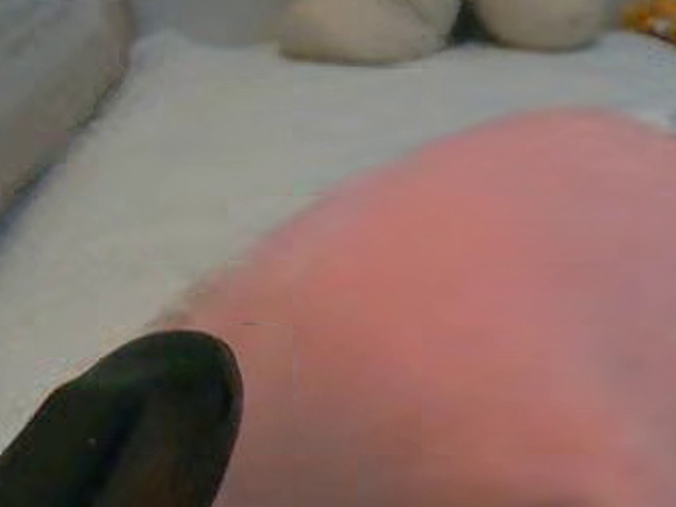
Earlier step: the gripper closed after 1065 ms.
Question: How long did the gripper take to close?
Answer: The gripper closed after 1065 ms.

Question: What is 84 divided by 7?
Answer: 12

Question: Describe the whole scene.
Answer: A large, smooth pink object fills much of the view, resting on or held above a pale surface. A dark gripper finger reaches in at the lower left. Rounded beige shapes sit at the top, a greyish form is on the left, and a bit of orange shows in the top right corner.

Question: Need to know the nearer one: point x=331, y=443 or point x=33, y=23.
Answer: point x=331, y=443

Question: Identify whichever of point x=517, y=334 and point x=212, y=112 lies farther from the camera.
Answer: point x=212, y=112

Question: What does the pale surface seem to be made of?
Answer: Probably soft fabric

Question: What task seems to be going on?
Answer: The gripper seems to be reaching for or handling a large pink object on a pale surface.

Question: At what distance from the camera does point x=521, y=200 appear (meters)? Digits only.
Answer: 0.32

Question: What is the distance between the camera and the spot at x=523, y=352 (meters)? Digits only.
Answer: 0.25

